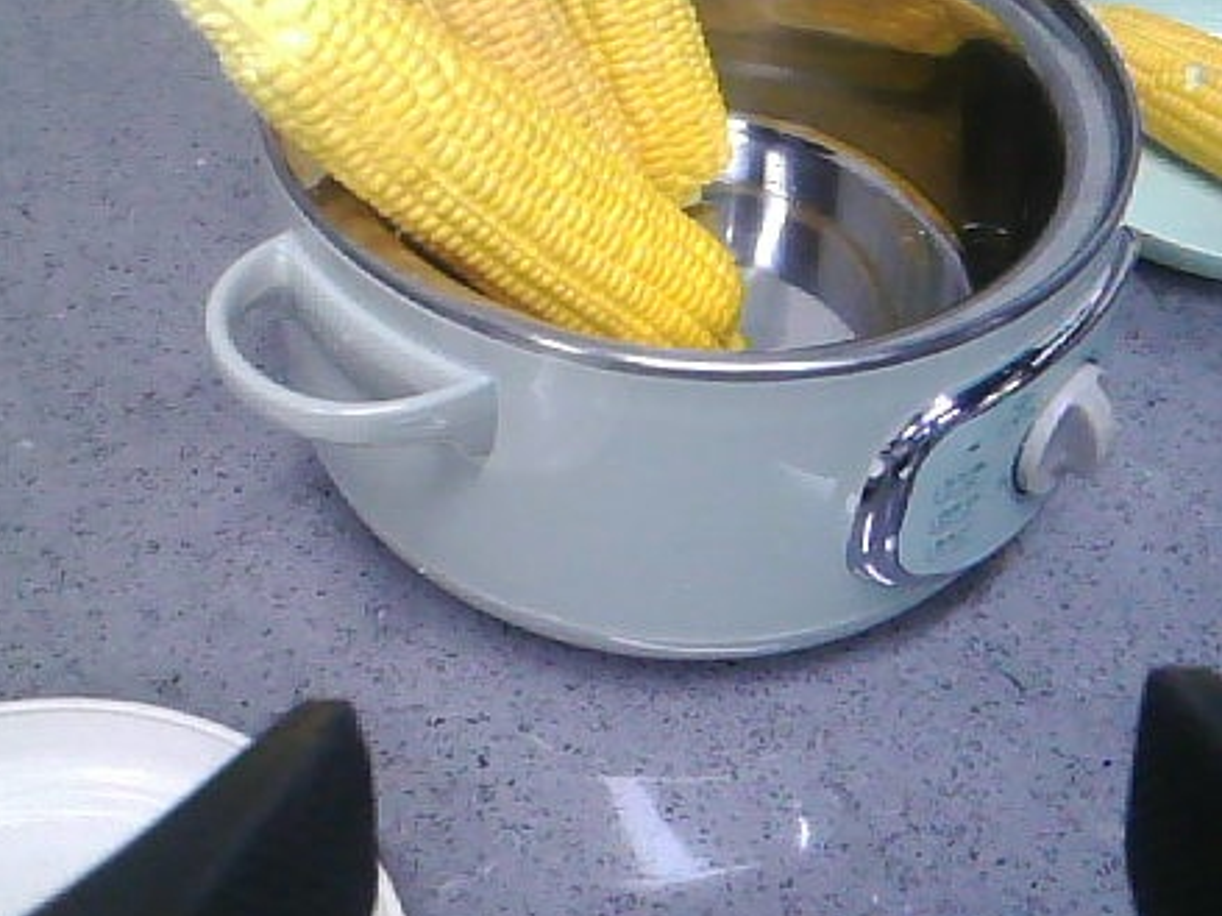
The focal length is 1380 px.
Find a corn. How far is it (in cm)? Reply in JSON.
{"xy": [430, 132], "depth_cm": 32.3}
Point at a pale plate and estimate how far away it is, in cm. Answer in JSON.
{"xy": [15, 794], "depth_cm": 35.1}
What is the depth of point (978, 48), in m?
0.429
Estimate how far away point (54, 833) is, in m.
0.350
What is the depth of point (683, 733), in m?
0.394
